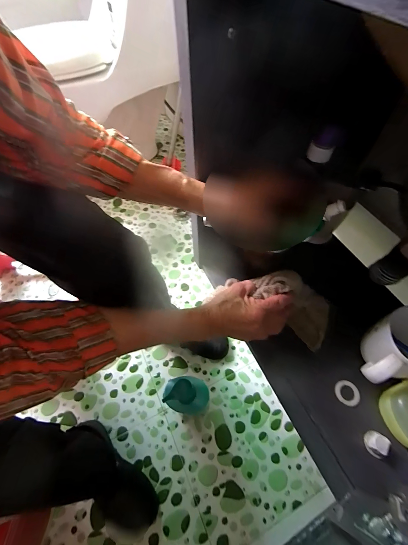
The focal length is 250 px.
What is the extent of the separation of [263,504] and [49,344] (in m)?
0.572

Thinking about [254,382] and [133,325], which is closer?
[133,325]

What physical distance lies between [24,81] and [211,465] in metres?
0.717

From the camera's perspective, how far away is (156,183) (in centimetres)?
30.3

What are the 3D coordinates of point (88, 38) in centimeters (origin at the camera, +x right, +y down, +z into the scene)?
(-39.8, -80.5, 85.9)

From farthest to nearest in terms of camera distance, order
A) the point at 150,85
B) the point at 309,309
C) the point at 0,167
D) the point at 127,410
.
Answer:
1. the point at 150,85
2. the point at 127,410
3. the point at 309,309
4. the point at 0,167

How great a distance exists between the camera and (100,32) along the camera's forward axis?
84.0 centimetres

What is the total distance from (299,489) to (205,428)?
0.233 m

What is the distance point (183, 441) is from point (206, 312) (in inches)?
16.44

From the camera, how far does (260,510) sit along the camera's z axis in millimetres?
526

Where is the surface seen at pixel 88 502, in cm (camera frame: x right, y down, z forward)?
(-25.3, 50.6, 54.8)

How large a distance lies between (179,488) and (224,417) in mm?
170

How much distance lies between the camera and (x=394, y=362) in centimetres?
32.4

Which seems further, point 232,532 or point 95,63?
point 95,63

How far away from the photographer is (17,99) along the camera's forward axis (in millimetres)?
192

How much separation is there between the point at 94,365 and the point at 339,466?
1.135ft

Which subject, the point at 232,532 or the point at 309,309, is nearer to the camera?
the point at 309,309

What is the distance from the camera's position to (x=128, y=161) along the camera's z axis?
29.0 centimetres

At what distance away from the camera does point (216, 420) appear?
0.620 meters

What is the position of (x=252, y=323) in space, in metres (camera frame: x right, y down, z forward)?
(0.071, 0.076, 0.367)

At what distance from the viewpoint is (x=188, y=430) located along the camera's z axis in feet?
1.990

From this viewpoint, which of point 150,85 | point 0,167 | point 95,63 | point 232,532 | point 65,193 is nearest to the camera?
point 0,167

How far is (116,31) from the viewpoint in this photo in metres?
0.819
